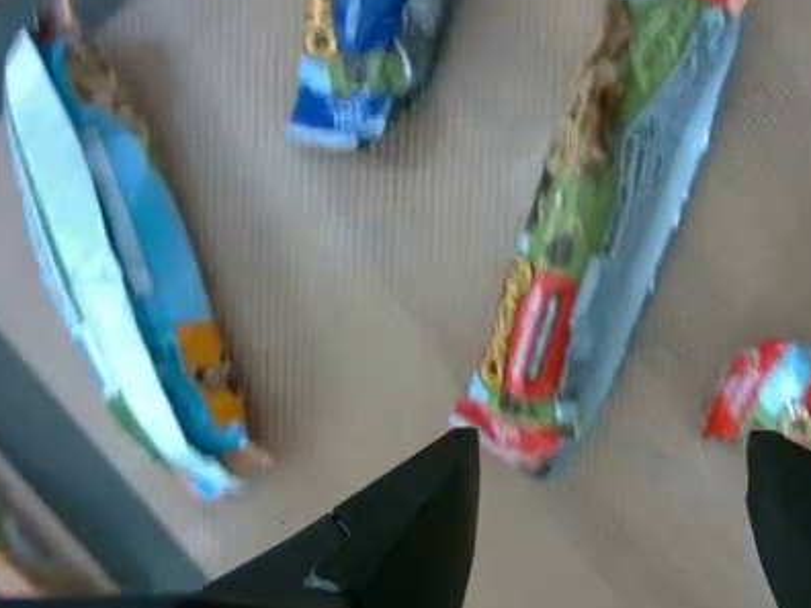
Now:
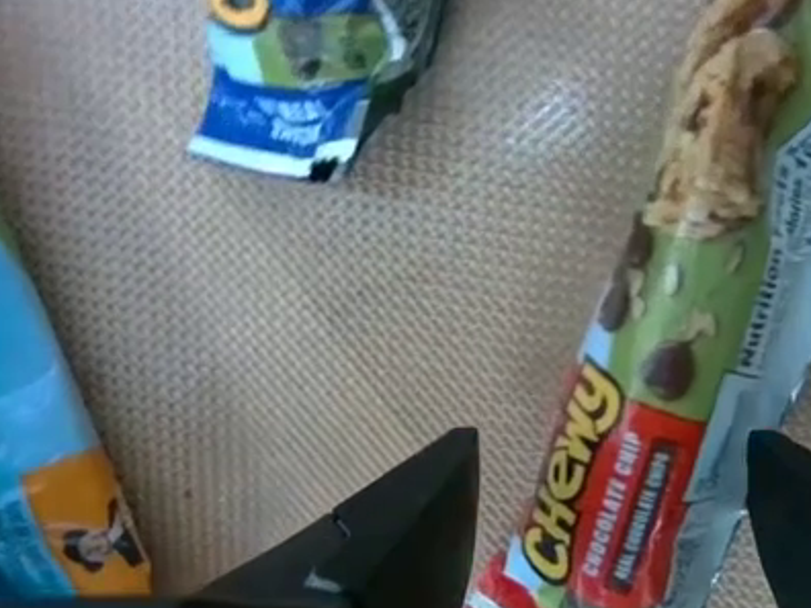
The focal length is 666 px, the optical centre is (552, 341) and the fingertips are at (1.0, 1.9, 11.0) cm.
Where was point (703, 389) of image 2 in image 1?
[578, 262]
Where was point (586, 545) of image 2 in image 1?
[512, 359]
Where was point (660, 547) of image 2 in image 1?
[554, 357]
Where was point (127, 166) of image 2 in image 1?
[246, 144]
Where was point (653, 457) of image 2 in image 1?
[549, 302]
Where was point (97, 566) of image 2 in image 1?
[214, 388]
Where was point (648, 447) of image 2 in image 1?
[547, 297]
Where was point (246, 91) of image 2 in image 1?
[320, 96]
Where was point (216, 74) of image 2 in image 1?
[301, 86]
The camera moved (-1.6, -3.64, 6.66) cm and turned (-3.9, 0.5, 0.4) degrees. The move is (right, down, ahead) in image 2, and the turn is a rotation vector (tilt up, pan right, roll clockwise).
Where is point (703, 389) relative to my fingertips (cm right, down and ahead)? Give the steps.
In image 1: (578, 262)
Lens distortion: small
With the camera's turn undone = (578, 262) rotated by (3.9, -0.5, -0.4) degrees = (572, 215)
Parallax in y = 215 − 389 = -174 px
Pixels from centre = 215 − 341 = -126 px
Depth = (focal length × move down − pixels from centre × move ahead) ÷ parallax = (666 × (-3.64) − (-126) × 6.66) ÷ (-174) = (-2424.24 − (-839.16)) ÷ (-174) = -1585.08 ÷ (-174) = 9.1 cm
Right of the camera = (x − centre x) × depth ÷ focal length = (703 − 552) × 9.1 ÷ 666 = 2.1 cm
Down from the camera = (y − centre y) × depth ÷ focal length = (389 − 341) × 9.1 ÷ 666 = 0.7 cm
From the fingertips = (right, down, depth) − fingertips = (2.1, 0.7, 9.1) − (1.0, 1.9, 11.0) = (1.1, -1.2, -1.9) cm
Is that point where the fingertips would close? no
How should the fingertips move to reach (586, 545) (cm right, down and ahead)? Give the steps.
In image 1: (512, 359)
Lens distortion: small
With the camera's turn undone = (512, 359) rotated by (3.9, -0.5, -0.4) degrees = (506, 314)
Parallax in y = 314 − 545 = -231 px
Pixels from centre = 314 − 341 = -27 px
Depth = (focal length × move down − pixels from centre × move ahead) ÷ parallax = (666 × (-3.64) − (-27) × 6.66) ÷ (-231) = (-2424.24 − (-179.82)) ÷ (-231) = -2244.42 ÷ (-231) = 9.7 cm
Right of the camera = (x − centre x) × depth ÷ focal length = (586 − 552) × 9.7 ÷ 666 = 0.5 cm
Down from the camera = (y − centre y) × depth ÷ focal length = (545 − 341) × 9.7 ÷ 666 = 3.0 cm
From the fingertips = (right, down, depth) − fingertips = (0.5, 3.0, 9.7) − (1.0, 1.9, 11.0) = (-0.5, 1.1, -1.3) cm
Is that point where the fingertips would close? yes
